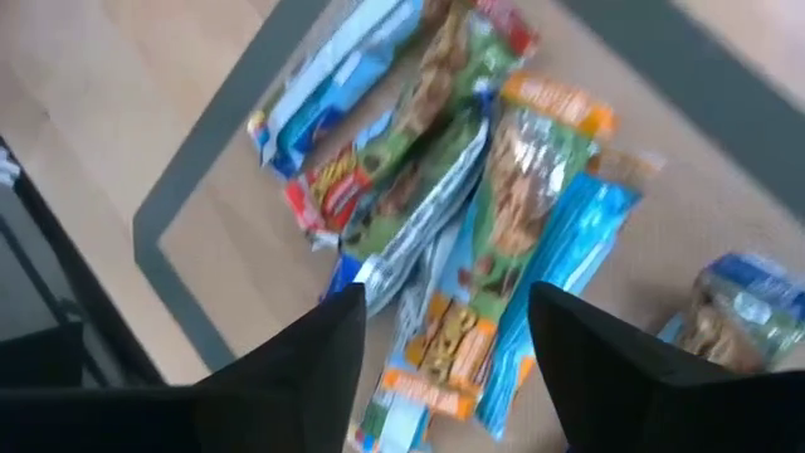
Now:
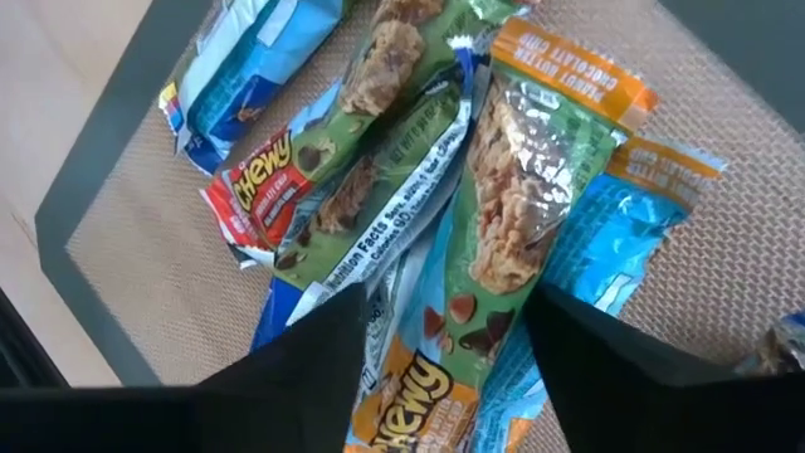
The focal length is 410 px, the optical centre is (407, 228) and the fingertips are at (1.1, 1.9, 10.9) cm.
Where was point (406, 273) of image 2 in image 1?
[441, 246]
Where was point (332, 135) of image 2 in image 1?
[389, 147]
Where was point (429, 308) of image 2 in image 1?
[460, 268]
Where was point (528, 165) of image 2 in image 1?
[529, 168]
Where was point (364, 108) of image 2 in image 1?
[412, 128]
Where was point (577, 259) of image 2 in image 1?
[568, 232]
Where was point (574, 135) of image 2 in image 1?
[561, 147]
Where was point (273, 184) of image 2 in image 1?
[342, 183]
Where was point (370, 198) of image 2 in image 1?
[416, 190]
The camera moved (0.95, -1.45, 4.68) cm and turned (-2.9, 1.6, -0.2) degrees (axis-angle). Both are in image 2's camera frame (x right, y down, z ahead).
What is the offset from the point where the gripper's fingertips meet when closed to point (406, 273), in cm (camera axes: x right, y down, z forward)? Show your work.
In image 1: (441, 246)
Lens distortion: small
Corrected for the turn = (441, 246) rotated by (2.9, -1.6, 0.2) degrees = (429, 225)
Disparity in y = 225 - 273 = -48 px
Pixels from centre = 225 - 228 = -3 px
Depth = (focal length × move down - pixels from centre × move ahead) / disparity = (410 × (-1.45) - (-3) × 4.68) / (-48) = (-594.5 - (-14.04)) / (-48) = -580.46 / (-48) = 12.1 cm
Right of the camera = (x - centre x) × depth / focal length = (406 - 407) × 12.1 / 410 = 0.0 cm
Down from the camera = (y - centre y) × depth / focal length = (273 - 228) × 12.1 / 410 = 1.3 cm
From the fingertips = (right, down, depth) - fingertips = (0.0, 1.3, 12.1) - (1.1, 1.9, 10.9) = (-1.1, -0.6, 1.2) cm
Would closing now pinch that exact spot? maybe
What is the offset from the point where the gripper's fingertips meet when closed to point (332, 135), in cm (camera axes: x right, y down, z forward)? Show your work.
In image 1: (389, 147)
Lens distortion: small
Corrected for the turn = (389, 147) rotated by (2.9, -1.6, 0.2) degrees = (378, 125)
Disparity in x = 378 - 332 = 46 px
Pixels from centre = 378 - 407 = -29 px
Depth = (focal length × move right - pixels from centre × move ahead) / disparity = (410 × 0.95 - (-29) × 4.68) / 46 = (389.5 - (-135.72)) / 46 = 525.22 / 46 = 11.4 cm
Right of the camera = (x - centre x) × depth / focal length = (332 - 407) × 11.4 / 410 = -2.1 cm
Down from the camera = (y - centre y) × depth / focal length = (135 - 228) × 11.4 / 410 = -2.6 cm
From the fingertips = (right, down, depth) - fingertips = (-2.1, -2.6, 11.4) - (1.1, 1.9, 10.9) = (-3.2, -4.5, 0.5) cm
Would closing now pinch that exact spot? no
